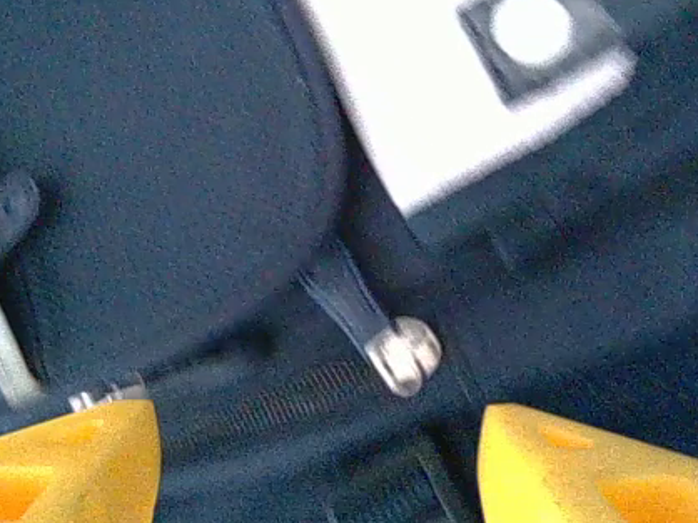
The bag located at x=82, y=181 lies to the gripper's left.
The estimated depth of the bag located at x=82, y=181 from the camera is seventeen centimetres.
